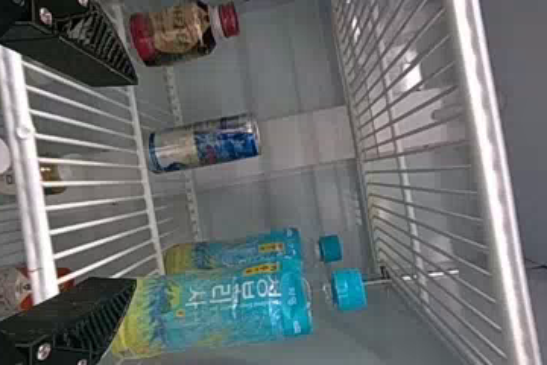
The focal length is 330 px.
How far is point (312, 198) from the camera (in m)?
0.54
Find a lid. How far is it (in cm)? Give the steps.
Pixel: (350, 294)
Endpoints: (346, 270), (351, 309)
Apparent span = sqrt((351 - 346)**2 + (309 - 270)**2) = 39 px
Real span ~ 2.9 cm
Depth = focal length * real span / apparent span = 330 * 2.9 / 39 = 24.5 cm
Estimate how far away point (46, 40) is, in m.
0.12
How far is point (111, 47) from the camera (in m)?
0.15
